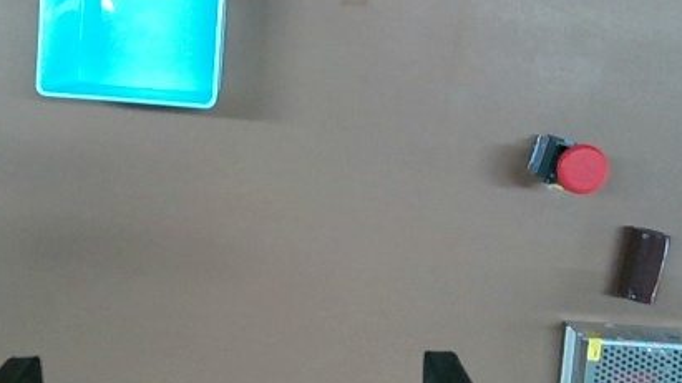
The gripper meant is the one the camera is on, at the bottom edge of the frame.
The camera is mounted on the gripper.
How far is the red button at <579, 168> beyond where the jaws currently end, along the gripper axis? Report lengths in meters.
That'd be 0.327 m.
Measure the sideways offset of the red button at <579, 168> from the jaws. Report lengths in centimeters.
Looks like 24.1 cm right.
